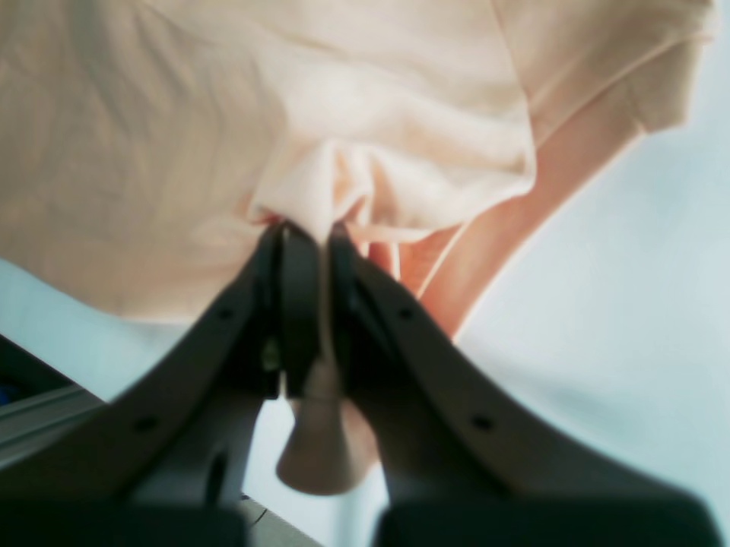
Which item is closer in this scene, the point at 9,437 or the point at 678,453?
the point at 678,453

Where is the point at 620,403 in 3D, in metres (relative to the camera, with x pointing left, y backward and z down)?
(-0.077, -0.136, 0.040)

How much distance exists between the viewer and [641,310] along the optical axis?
13.3 centimetres

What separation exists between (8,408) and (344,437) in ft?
0.99

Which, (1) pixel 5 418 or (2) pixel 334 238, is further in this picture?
(1) pixel 5 418

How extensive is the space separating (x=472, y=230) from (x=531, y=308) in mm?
32

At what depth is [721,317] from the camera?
125 millimetres

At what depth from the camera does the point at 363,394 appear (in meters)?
0.09

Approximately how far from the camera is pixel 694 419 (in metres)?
0.13

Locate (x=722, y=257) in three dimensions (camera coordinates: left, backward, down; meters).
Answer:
(-0.096, -0.124, -0.004)

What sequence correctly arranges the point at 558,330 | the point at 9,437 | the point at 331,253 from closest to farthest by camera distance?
the point at 331,253, the point at 558,330, the point at 9,437

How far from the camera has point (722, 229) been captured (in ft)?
0.41

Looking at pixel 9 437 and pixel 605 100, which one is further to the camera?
pixel 9 437

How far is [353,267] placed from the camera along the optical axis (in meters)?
0.10

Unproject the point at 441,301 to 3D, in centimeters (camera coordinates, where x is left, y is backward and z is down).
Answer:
(-2.5, -14.3, 0.9)

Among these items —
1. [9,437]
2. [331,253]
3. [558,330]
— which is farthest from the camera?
[9,437]

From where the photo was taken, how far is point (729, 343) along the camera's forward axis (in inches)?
4.91

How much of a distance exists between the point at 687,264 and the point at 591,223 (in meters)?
0.03

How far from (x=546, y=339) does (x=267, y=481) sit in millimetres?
131

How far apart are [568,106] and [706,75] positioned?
0.114 ft

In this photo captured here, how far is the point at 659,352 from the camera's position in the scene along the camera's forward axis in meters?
0.13

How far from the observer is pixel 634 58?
0.12 meters

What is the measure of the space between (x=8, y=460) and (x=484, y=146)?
0.31 meters
